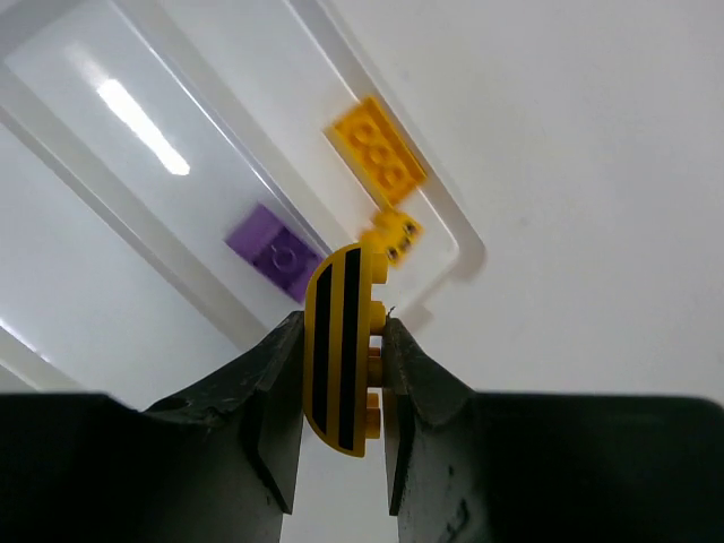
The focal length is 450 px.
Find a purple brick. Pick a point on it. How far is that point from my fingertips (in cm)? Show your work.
Where the fingertips would meet: pixel (343, 325), depth ≈ 14.9 cm
Purple brick: pixel (263, 240), depth ≈ 25.8 cm
Forward = object depth - fingertip depth = 25.8 - 14.9 = 10.9 cm
Right of the fingertips ≈ -5.1 cm
Down from the fingertips ≈ -3.7 cm
Distance = sqrt(forward^2 + right^2 + down^2) = sqrt(10.9^2 + (-5.1)^2 + (-3.7)^2) = 12.6 cm
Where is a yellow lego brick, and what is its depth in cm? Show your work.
Pixel: (363, 136)
Edges: (347, 112), (407, 193)
Size in the image = sqrt((407 - 347)^2 + (193 - 112)^2) = 101 px
Physical size ≈ 6.2 cm
Distance from the camera = focal length * physical size / size in the image = 450 * 6.2 / 101 = 27.6 cm
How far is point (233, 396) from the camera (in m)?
0.079
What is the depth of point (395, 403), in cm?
8.9
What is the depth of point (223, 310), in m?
0.279
